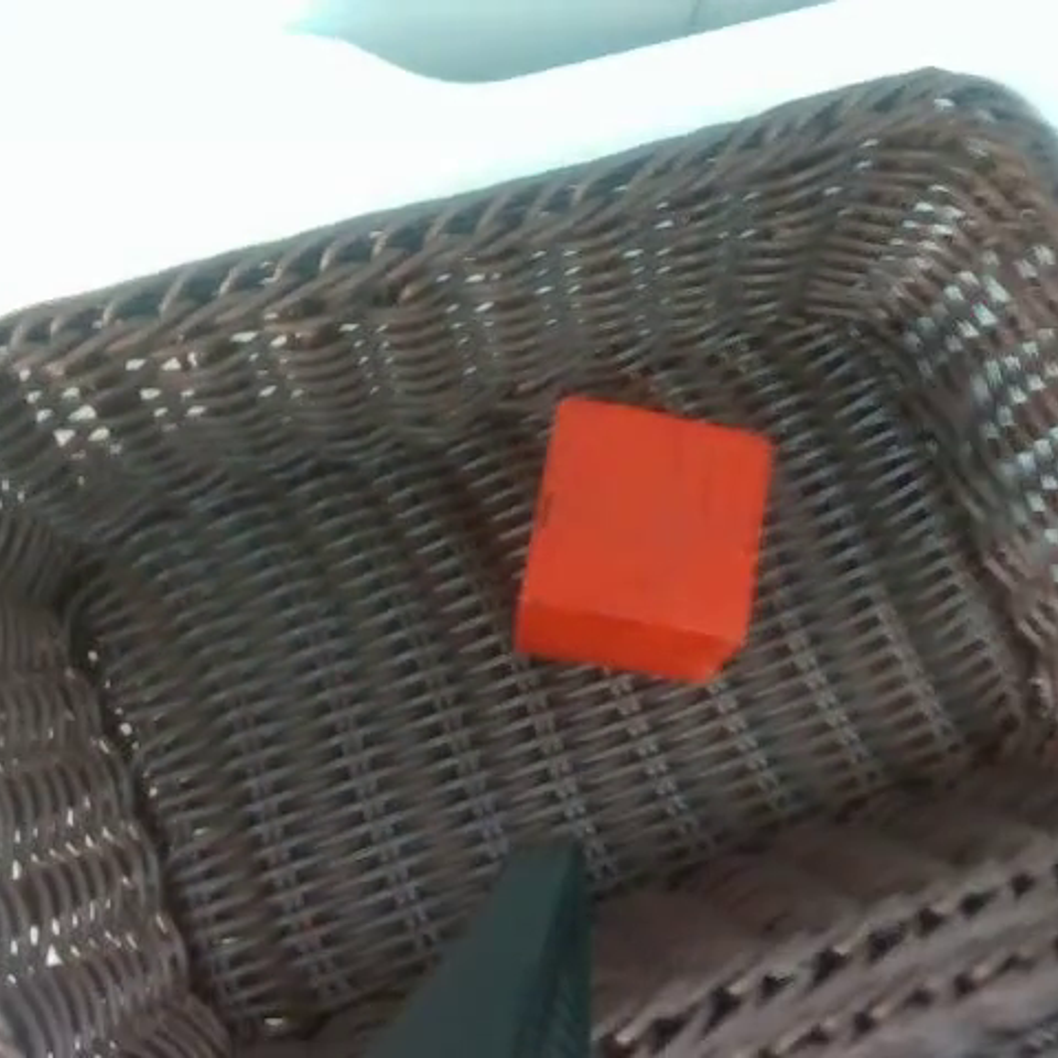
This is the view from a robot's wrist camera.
**Looking at the red cube at (646, 536), how wide is it in centimetres?**
4.9 cm

**What's the depth of the red cube at (646, 536) in this frame in centimetres?**
29.2 cm

